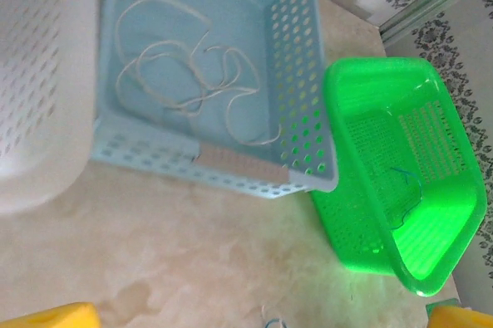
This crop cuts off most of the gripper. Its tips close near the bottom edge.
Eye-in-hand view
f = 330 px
Q: Would a 0.09 metres advance of the TCP along its approach vector fall short of the green basket at x=366, y=241? True or false?
A: true
Q: how far till the fingertips are even with the blue basket at x=249, y=170
(Unit: m) Number only.
A: 0.153
Q: Would the tool's pointing direction hit within 0.03 metres of the blue basket at x=249, y=170? True or false?
A: true
Q: lateral delta fingertips to the green basket at x=366, y=241
(Unit: m)
A: right 0.108
